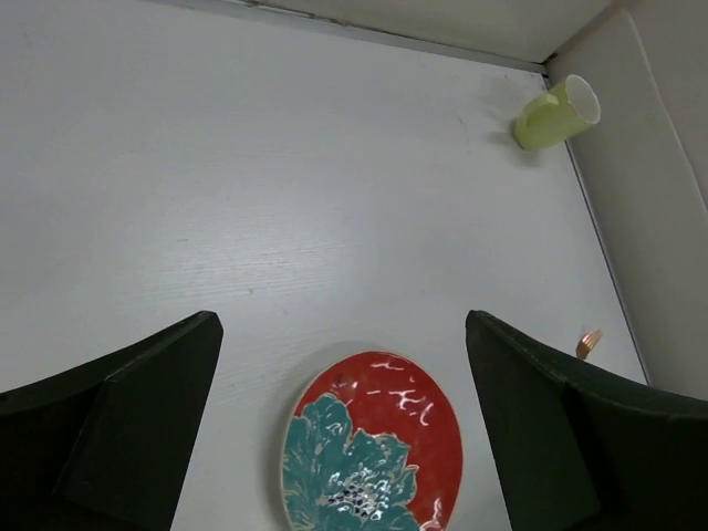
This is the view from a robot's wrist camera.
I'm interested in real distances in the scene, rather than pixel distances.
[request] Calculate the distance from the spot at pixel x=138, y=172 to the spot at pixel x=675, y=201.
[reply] Best guess: 80cm.
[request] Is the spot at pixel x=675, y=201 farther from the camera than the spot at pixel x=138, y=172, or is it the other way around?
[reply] Farther: the spot at pixel x=675, y=201
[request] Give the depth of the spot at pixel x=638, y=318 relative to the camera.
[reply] It's 78cm away.
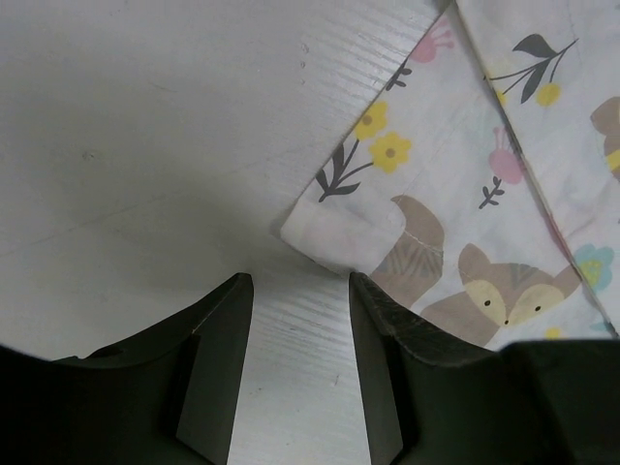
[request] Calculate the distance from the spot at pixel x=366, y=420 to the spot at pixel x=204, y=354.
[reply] Best guess: 5cm.
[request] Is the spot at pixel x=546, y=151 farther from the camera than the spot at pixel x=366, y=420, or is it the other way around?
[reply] Farther: the spot at pixel x=546, y=151
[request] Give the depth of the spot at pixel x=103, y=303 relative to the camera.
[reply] It's 15cm away.
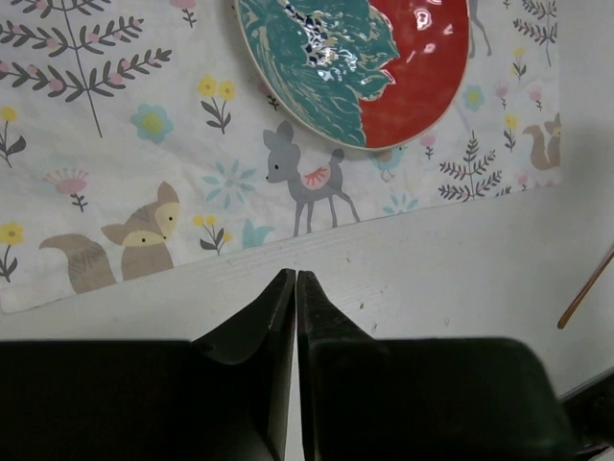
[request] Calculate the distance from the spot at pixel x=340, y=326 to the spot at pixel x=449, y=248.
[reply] Best guess: 33cm.
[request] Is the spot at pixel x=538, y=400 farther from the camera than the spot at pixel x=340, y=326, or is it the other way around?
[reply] Farther: the spot at pixel x=340, y=326
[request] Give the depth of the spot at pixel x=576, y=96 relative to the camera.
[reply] It's 44cm away.
